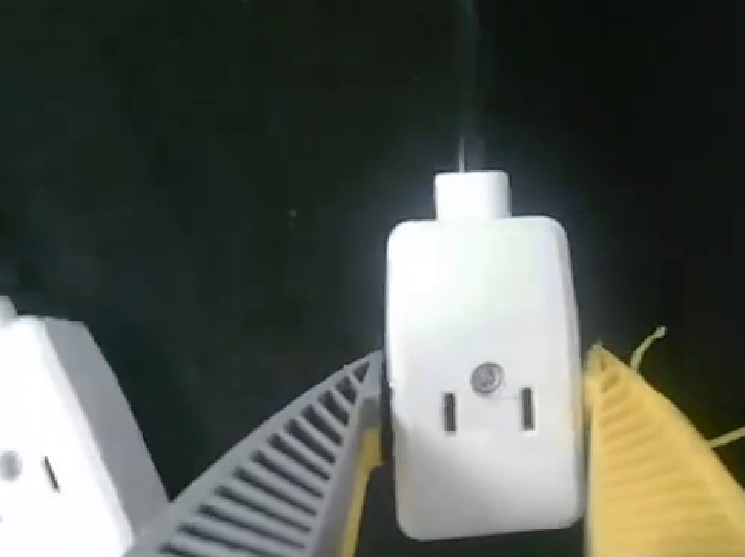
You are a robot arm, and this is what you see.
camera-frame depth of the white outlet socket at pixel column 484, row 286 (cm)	11.9
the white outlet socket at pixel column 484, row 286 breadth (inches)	1.3
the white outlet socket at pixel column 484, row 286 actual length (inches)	2.4
